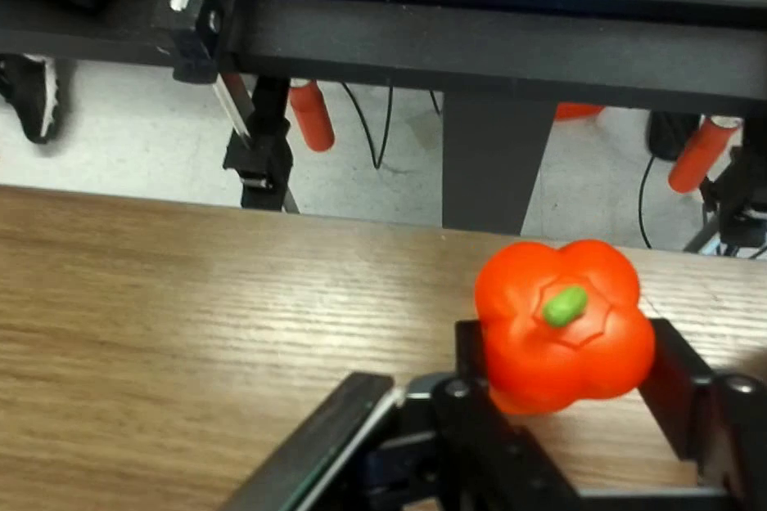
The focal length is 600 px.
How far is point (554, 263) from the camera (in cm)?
16.1
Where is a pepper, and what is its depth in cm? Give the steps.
Pixel: (569, 333)
Endpoints: (483, 335), (638, 310)
Apparent size = √((638 − 483)² + (335 − 310)²) = 157 px
Physical size ≈ 4.1 cm
Distance from the camera = focal length × physical size / apparent size = 600 × 4.1 / 157 = 15.7 cm
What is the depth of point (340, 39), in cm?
27.7
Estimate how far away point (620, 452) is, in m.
0.227
